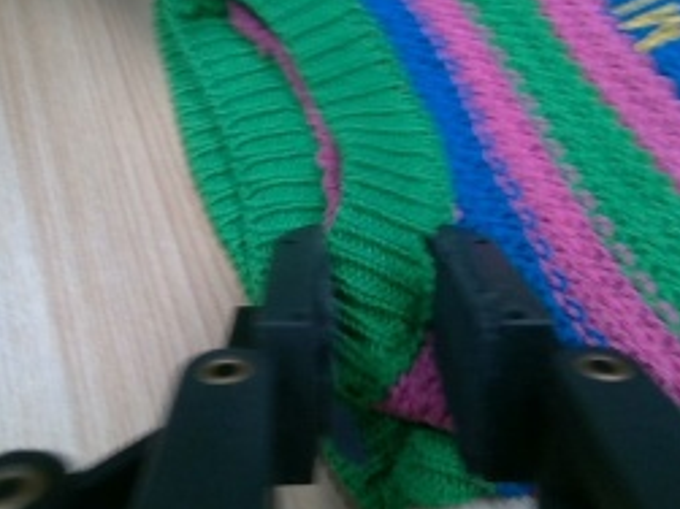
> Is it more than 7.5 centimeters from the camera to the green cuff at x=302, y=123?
Yep.
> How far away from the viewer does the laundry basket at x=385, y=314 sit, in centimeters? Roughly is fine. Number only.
Laundry basket not visible.
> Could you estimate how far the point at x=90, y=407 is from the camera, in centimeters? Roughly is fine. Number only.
11
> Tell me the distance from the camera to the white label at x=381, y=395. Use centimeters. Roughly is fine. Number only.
Can't see any white label.
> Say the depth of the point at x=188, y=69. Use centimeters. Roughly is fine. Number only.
14
